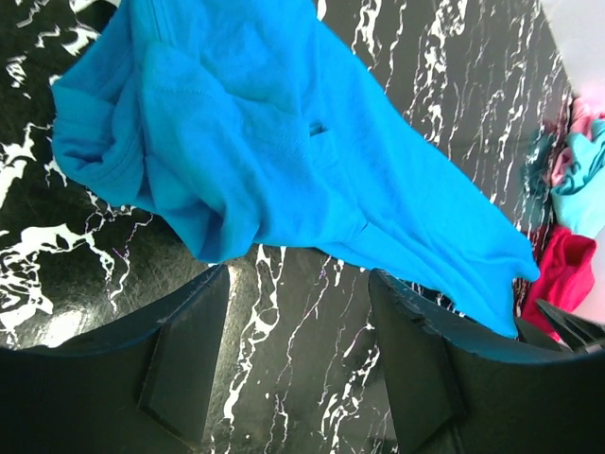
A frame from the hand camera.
The gap between the jaw tips and the cloth at pixel (228, 118) is about 9 centimeters.
